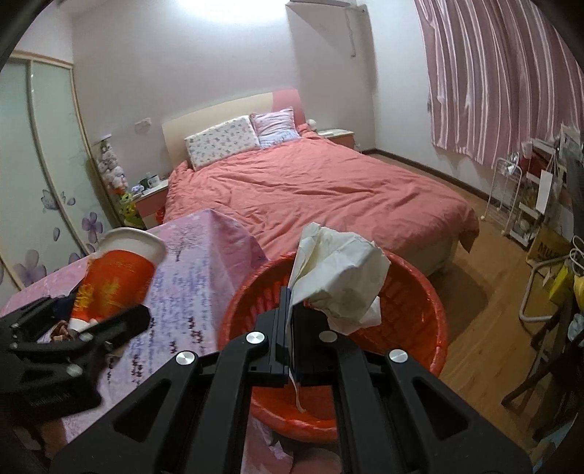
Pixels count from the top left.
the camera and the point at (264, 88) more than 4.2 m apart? no
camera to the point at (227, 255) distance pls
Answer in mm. I'd say 504 mm.
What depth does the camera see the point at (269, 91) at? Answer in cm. It's roughly 204.0 cm from the lens.
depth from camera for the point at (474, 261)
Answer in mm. It's roughly 1070 mm from the lens.
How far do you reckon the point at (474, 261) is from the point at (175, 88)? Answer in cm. It's about 288.9 cm.
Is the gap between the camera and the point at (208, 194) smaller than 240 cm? yes
